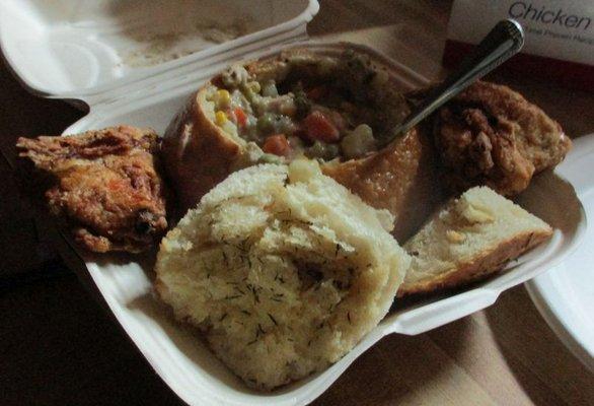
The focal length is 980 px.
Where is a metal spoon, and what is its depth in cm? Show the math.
Location: (468, 71)
Edge pixels: (384, 144), (521, 26)
Size in the image = √((521 - 384)² + (144 - 26)²) = 181 px
True size ≈ 9.2 cm
Depth = focal length × true size / size in the image = 980 × 9.2 / 181 = 49.8 cm
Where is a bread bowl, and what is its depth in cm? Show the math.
Location: (307, 126)
Edge pixels: (175, 118), (429, 142)
Size in the image = √((429 - 175)² + (142 - 118)²) = 255 px
True size ≈ 13.3 cm
Depth = focal length × true size / size in the image = 980 × 13.3 / 255 = 51.1 cm
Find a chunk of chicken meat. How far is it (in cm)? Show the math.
Location: (104, 186)
Edge pixels: (42, 136), (161, 234)
Size in the image = √((161 - 42)² + (234 - 136)²) = 154 px
True size ≈ 7.5 cm
Depth = focal length × true size / size in the image = 980 × 7.5 / 154 = 47.7 cm
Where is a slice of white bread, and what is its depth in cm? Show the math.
Location: (281, 270)
Edge pixels: (155, 282), (409, 260)
Size in the image = √((409 - 155)² + (282 - 260)²) = 255 px
True size ≈ 11.1 cm
Depth = focal length × true size / size in the image = 980 × 11.1 / 255 = 42.7 cm
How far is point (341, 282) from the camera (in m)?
0.425
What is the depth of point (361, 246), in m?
0.419
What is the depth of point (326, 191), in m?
0.438
